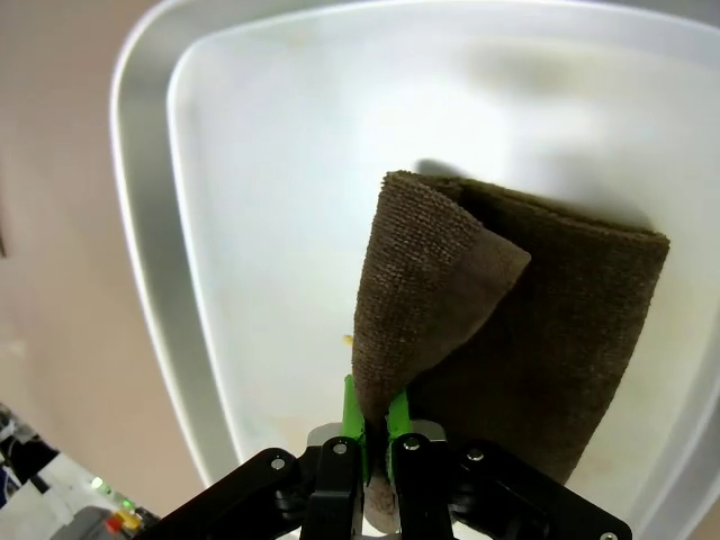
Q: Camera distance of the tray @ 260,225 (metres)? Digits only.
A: 0.177
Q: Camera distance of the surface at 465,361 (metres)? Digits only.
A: 0.136
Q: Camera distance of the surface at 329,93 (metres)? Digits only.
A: 0.144
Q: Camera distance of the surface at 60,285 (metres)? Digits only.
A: 0.269
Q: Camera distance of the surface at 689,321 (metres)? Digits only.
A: 0.124
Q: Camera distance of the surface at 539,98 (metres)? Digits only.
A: 0.120
